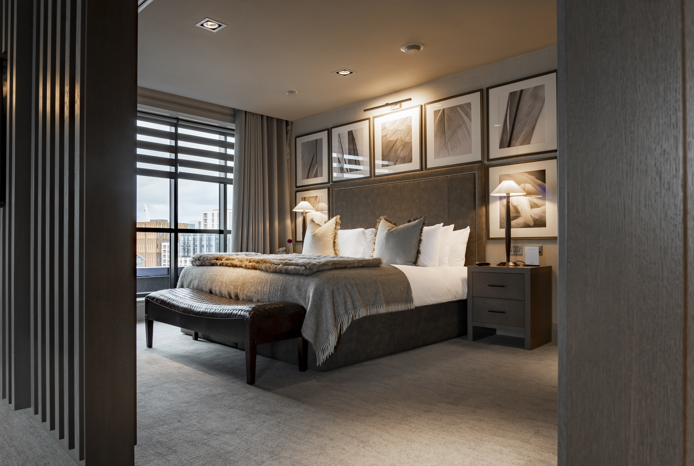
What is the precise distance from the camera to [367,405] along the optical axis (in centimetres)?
242

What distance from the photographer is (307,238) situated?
17.9 ft

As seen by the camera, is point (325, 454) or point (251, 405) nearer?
point (325, 454)

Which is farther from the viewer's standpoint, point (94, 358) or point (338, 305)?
point (338, 305)

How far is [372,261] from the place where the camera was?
356cm

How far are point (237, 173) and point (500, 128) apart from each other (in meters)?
3.43

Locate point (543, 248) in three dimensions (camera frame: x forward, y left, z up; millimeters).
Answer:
(4172, -1793, -143)

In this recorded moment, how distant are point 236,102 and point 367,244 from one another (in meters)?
2.52

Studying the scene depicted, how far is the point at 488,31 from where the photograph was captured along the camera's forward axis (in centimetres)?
384

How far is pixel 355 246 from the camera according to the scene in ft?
17.1

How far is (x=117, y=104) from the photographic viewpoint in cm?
167

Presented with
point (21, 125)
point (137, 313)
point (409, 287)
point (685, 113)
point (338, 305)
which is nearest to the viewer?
point (685, 113)

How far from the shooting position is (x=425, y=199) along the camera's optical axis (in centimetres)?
494

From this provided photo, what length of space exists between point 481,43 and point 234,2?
2146 mm

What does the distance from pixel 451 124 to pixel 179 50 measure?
9.15ft

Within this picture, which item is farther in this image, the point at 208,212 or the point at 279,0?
the point at 208,212

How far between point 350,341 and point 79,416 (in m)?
1.84

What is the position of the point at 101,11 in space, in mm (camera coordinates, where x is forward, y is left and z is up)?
(1616, 867, 784)

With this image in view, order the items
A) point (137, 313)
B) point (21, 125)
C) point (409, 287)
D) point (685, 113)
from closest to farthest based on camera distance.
point (685, 113), point (21, 125), point (409, 287), point (137, 313)

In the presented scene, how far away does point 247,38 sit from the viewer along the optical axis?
402 cm

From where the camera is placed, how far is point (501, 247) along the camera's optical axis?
175 inches

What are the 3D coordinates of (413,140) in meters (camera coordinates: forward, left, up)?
(5.20, -0.75, 1.05)

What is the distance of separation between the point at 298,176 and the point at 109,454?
5260mm
